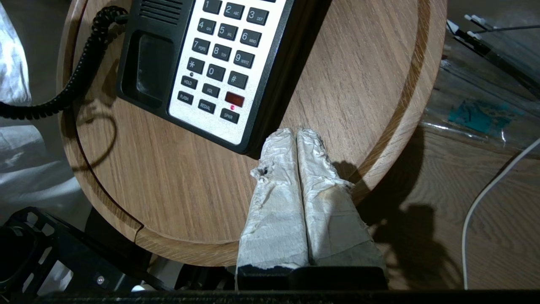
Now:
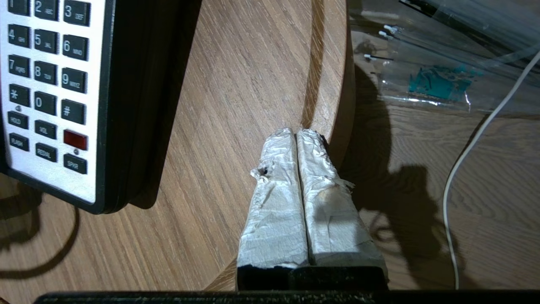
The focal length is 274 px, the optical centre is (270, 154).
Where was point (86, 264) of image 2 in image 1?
[201, 191]
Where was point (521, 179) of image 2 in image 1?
out of view
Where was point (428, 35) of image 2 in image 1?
[476, 68]
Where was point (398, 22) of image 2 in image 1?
[449, 54]
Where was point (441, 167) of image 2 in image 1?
[467, 193]
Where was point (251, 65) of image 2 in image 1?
[363, 64]
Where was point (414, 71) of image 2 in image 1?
[456, 103]
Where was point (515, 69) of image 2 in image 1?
out of view
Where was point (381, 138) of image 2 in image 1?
[412, 157]
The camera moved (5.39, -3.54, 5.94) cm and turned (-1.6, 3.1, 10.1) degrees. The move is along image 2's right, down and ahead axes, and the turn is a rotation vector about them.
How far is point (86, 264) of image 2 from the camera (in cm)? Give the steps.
In image 1: (201, 191)
Lens distortion: small
With the camera's turn undone = (201, 191) rotated by (1.6, -3.1, -10.1) degrees = (192, 197)
Disparity in x = 192 - 86 = 106 px
Pixels from centre = 192 - 270 = -78 px
Depth = (focal length · move right - pixels from centre · move ahead) / disparity = (274 · 5.39 - (-78) · 5.94) / 106 = (1476.86 - (-463.32)) / 106 = 1940.18 / 106 = 18.3 cm
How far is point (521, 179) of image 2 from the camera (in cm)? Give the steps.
In image 1: out of view, so can't triangulate
Depth by eye ≈ 57.4 cm
